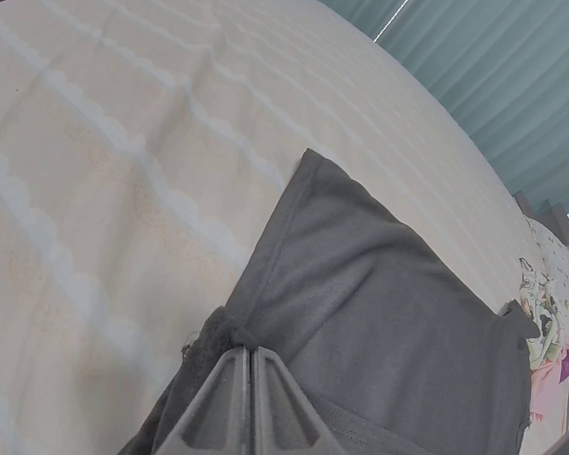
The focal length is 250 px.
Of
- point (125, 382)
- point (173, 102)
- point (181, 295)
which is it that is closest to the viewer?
point (125, 382)

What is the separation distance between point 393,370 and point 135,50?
0.366 m

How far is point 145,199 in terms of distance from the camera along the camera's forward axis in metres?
0.130

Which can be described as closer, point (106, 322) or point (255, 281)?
point (106, 322)

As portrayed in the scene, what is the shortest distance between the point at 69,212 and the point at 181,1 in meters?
0.416

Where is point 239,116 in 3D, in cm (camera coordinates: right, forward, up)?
(-3.8, 20.7, 9.9)

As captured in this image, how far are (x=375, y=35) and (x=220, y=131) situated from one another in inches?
58.18

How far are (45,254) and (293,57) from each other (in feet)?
1.320

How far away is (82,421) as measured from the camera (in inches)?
2.69

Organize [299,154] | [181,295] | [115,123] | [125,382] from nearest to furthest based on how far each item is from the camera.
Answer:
[125,382]
[181,295]
[115,123]
[299,154]

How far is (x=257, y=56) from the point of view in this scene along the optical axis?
288 millimetres

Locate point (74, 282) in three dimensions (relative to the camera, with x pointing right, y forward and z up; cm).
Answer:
(-10.0, 9.2, -2.7)

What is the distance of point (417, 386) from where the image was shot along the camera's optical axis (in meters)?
0.170

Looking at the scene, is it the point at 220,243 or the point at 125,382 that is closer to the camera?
the point at 125,382

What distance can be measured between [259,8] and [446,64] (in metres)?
1.209

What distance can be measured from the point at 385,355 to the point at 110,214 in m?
0.204

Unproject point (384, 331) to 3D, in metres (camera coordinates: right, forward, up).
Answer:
(0.077, 0.177, -0.078)

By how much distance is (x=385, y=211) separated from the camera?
23.1 cm

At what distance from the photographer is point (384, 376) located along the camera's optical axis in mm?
157

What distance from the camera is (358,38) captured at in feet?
2.508

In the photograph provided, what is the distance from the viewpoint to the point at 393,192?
0.287 meters

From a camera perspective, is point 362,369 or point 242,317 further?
point 362,369

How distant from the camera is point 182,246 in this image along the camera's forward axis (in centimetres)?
13.2
